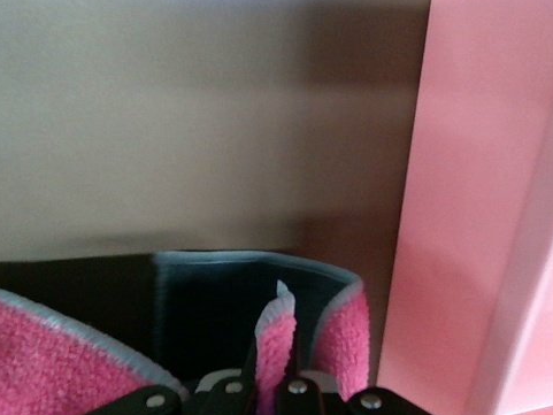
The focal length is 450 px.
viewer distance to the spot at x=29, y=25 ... 155 millimeters
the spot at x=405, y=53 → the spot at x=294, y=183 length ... 74 millimeters
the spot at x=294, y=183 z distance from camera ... 202 millimeters
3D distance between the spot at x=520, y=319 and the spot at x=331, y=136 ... 105 millimeters
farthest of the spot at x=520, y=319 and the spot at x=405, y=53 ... The spot at x=405, y=53
